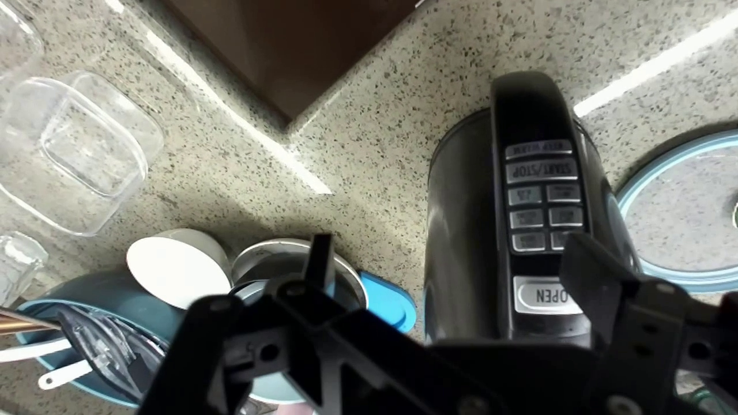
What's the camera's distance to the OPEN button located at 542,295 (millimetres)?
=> 184
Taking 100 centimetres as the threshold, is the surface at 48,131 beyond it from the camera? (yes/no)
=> No
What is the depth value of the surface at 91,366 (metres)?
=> 0.587
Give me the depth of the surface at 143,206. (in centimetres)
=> 52.9
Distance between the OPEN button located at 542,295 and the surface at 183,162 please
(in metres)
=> 0.415
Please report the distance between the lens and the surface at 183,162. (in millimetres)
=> 472
